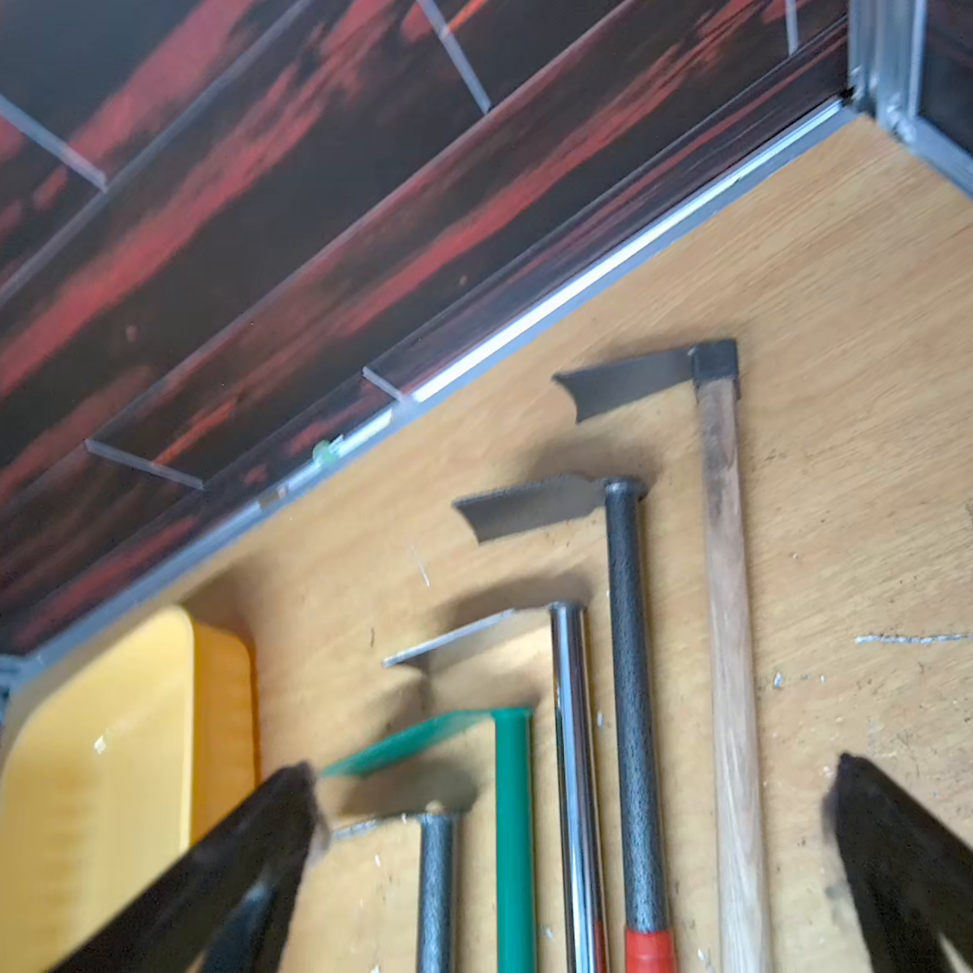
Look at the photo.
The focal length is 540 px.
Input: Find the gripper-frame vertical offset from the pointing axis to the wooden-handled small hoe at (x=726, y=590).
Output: 106 mm down
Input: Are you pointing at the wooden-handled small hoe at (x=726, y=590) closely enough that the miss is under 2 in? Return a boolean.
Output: False
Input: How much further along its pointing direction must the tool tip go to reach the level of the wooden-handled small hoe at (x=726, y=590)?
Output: 196 mm
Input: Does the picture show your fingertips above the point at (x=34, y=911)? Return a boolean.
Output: True
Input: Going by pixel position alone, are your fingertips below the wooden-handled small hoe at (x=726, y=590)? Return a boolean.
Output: True
